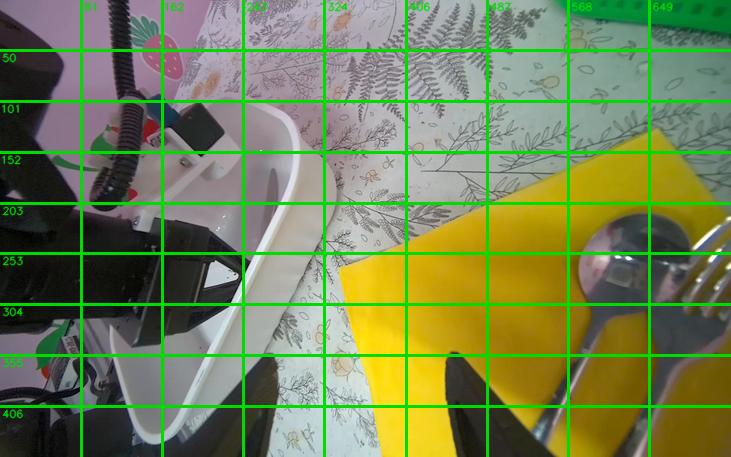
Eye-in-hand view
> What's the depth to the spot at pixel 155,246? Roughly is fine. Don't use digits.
fifteen centimetres
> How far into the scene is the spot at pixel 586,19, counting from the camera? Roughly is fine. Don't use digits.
sixteen centimetres
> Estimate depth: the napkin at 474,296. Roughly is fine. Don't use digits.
fifteen centimetres
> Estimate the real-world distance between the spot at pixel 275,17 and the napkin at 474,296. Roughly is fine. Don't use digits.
thirty-nine centimetres
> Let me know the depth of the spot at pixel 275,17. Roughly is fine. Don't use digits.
thirty-four centimetres
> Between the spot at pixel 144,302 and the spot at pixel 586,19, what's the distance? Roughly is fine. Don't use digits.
thirty centimetres
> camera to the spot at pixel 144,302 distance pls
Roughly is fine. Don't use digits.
fourteen centimetres
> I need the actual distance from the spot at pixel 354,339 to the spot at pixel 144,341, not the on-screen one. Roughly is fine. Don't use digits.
twelve centimetres
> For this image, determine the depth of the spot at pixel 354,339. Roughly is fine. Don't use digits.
nineteen centimetres
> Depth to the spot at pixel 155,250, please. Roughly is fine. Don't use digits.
fifteen centimetres
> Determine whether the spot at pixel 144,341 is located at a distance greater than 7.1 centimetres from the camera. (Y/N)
Y
